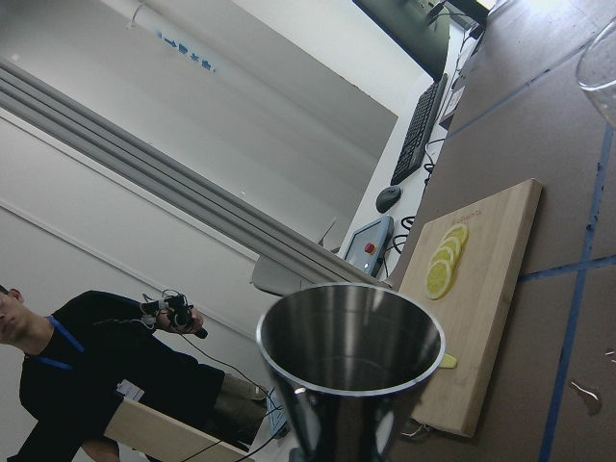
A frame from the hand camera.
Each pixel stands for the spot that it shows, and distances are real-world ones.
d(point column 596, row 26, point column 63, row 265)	246.4 cm
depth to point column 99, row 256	243.0 cm
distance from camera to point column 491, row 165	72.4 cm
